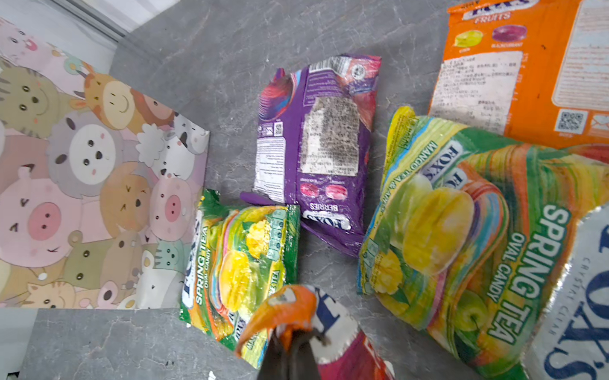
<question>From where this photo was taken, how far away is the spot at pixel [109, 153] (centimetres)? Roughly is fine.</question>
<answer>26 cm.</answer>
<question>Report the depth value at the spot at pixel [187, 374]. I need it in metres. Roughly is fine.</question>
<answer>0.31 m.</answer>
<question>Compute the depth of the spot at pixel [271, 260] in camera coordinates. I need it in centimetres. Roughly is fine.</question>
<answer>The camera is 25 cm from the spot at pixel [271, 260].</answer>
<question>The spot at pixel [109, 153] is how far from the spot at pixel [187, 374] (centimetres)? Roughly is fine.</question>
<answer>Around 23 cm.</answer>
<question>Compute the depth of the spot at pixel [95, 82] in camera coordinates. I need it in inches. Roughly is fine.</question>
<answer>I'd say 10 in.</answer>
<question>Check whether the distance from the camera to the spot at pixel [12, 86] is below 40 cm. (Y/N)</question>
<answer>Y</answer>
